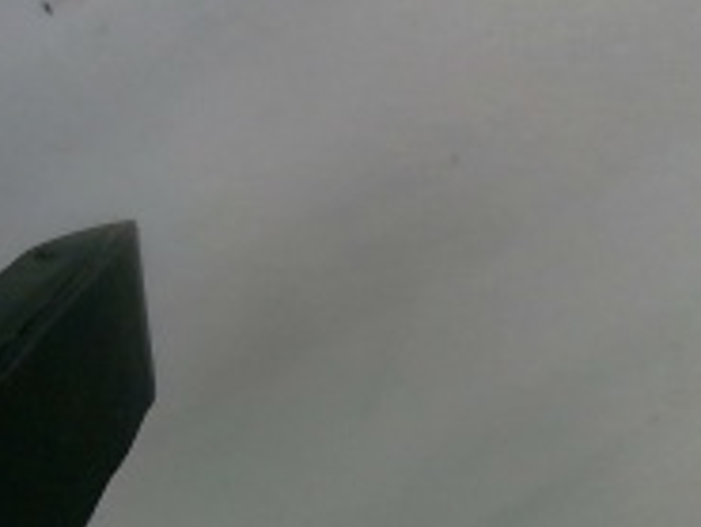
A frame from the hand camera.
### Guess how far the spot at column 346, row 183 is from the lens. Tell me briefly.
Looks like 7 in.

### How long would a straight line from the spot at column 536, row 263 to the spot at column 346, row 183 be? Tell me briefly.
Around 2 in, point to point.

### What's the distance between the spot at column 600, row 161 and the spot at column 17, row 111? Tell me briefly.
About 5 in, straight-line.

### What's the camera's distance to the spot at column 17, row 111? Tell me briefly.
7 in, roughly.

